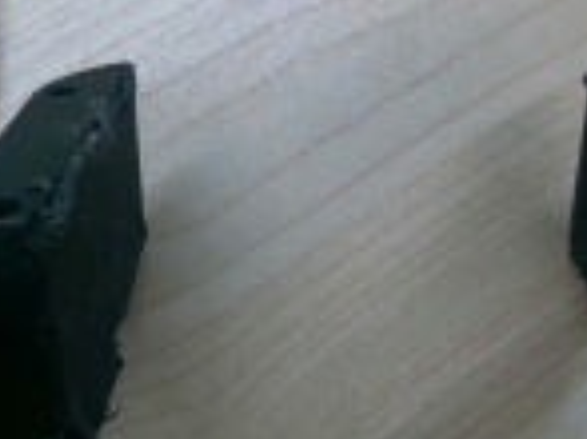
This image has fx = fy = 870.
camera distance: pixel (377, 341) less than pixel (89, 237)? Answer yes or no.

No

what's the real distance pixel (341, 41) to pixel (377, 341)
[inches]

Roughly 1.6 inches

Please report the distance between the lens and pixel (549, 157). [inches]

Roughly 4.4 inches

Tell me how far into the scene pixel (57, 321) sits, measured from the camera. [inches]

Roughly 2.7 inches

